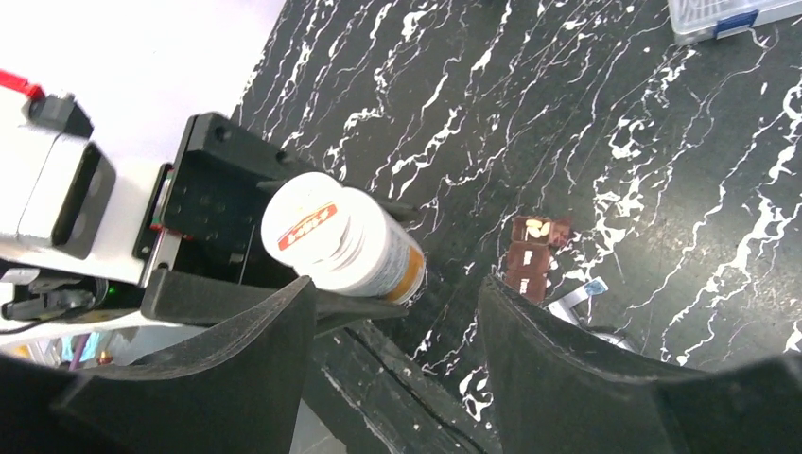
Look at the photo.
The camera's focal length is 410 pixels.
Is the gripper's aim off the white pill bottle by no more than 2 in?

Yes.

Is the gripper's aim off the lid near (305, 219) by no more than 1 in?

No.

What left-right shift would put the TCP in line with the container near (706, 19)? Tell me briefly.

Best guess: 10.5 in right.

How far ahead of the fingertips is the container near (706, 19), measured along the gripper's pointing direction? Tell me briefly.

11.0 in or so.

